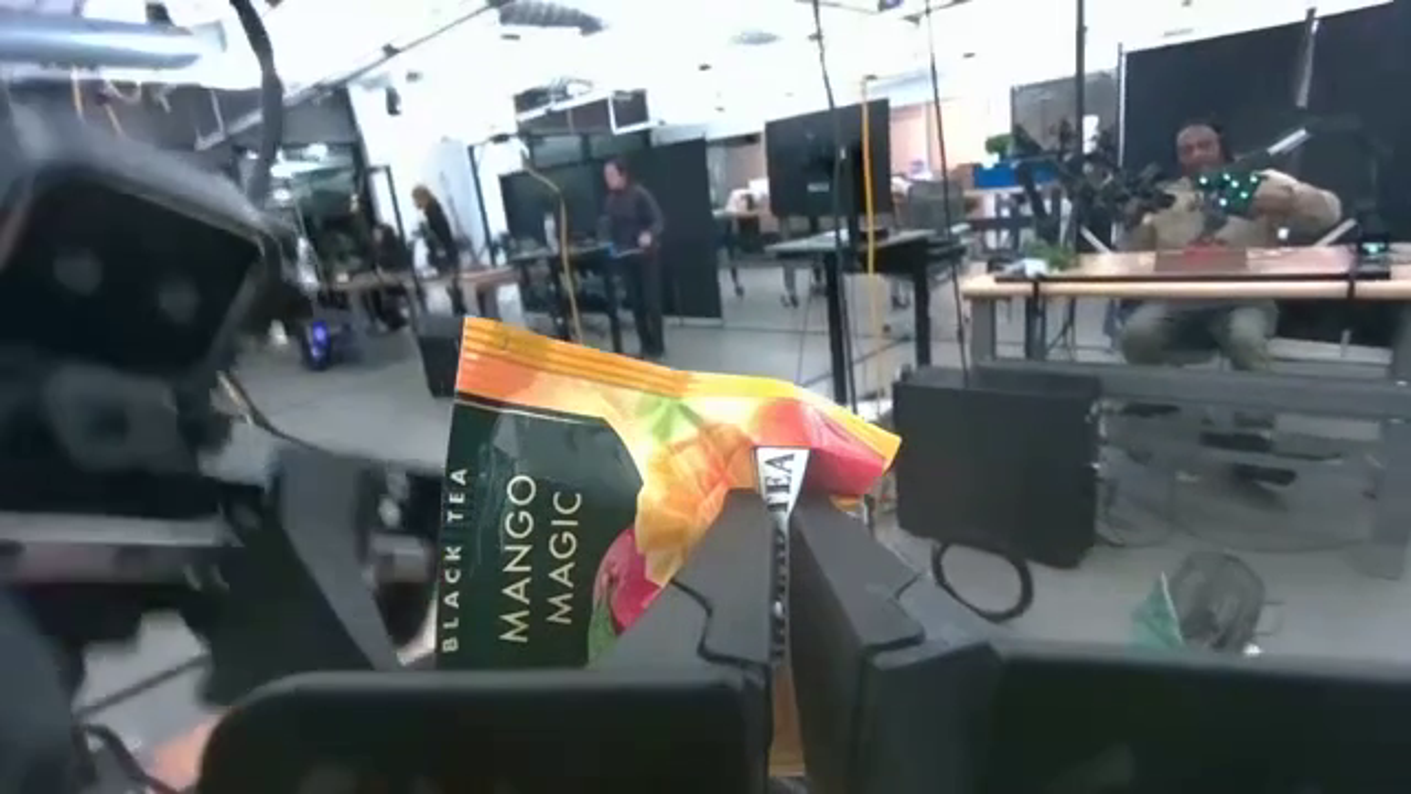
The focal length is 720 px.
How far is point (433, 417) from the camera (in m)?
4.466
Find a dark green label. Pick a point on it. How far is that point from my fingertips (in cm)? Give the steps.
Where the fingertips would meet: at (768, 524), depth ≈ 10.9 cm
Dark green label: at (541, 486), depth ≈ 11.0 cm
Forward = object depth - fingertip depth = 11.0 - 10.9 = 0.1 cm
Right of the fingertips ≈ -3.5 cm
Down from the fingertips ≈ -0.6 cm
Distance = √(forward² + right² + down²) = √(0.1² + (-3.5)² + (-0.6)²) = 3.6 cm
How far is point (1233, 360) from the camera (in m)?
2.246
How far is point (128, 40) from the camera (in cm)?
413.2
